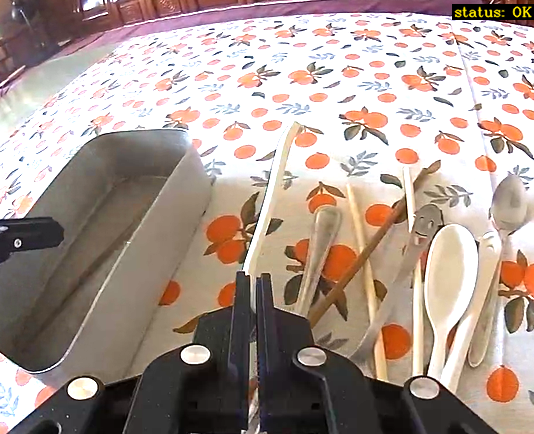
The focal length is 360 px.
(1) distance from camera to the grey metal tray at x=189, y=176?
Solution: ~252 mm
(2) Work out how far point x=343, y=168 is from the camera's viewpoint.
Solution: ~285 mm
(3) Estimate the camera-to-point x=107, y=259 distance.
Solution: ~266 mm
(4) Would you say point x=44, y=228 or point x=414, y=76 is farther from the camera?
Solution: point x=414, y=76
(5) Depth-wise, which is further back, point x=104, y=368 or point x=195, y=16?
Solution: point x=195, y=16
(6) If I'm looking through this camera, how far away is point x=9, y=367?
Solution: ~206 mm
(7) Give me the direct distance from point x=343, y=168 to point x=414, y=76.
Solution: ~185 mm
